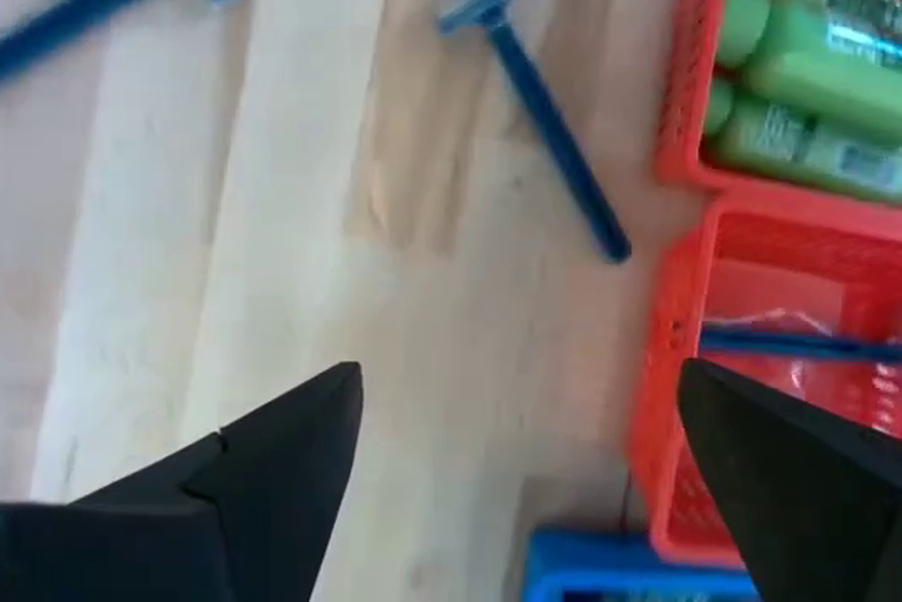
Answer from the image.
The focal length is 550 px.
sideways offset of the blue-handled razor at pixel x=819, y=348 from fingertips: Right 0.13 m.
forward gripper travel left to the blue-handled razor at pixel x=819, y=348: 0.11 m.
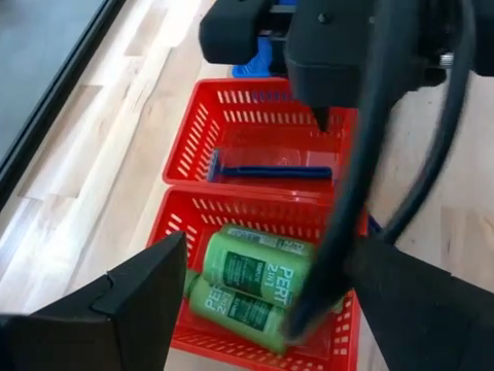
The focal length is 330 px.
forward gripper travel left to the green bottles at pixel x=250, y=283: 0.09 m.
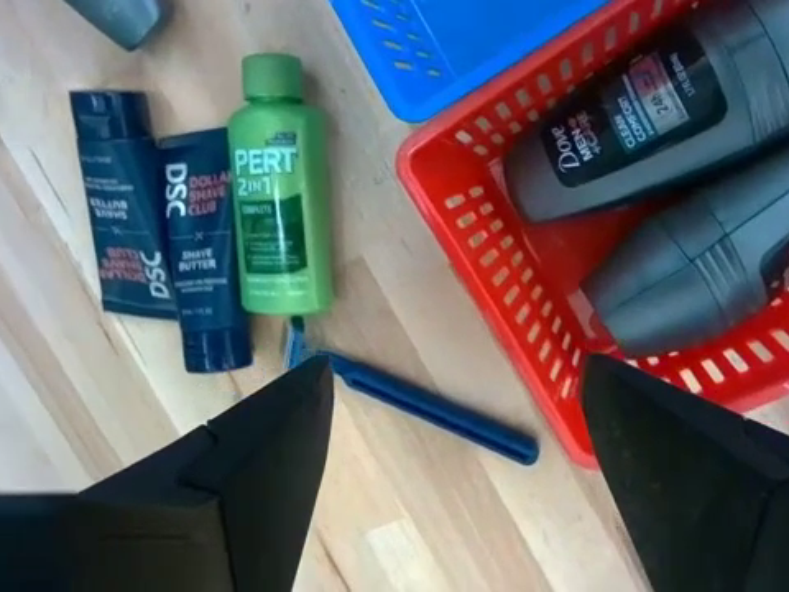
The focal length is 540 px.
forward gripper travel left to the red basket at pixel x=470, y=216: 0.08 m.
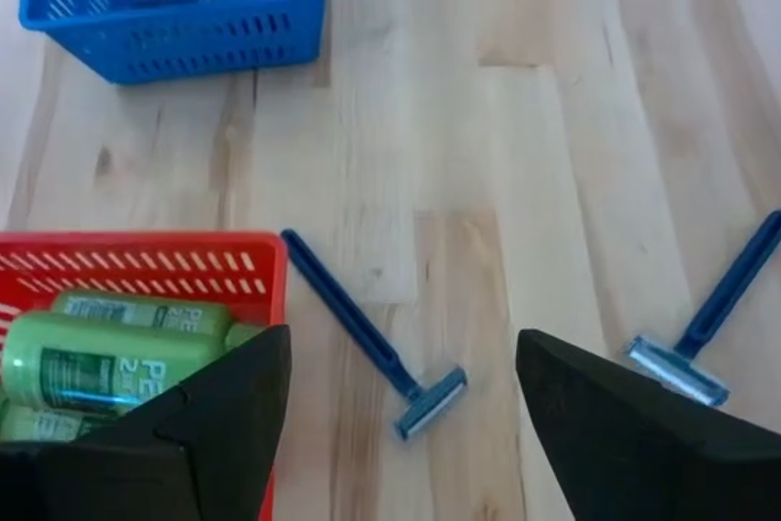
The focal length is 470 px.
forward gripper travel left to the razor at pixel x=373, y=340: 0.09 m.
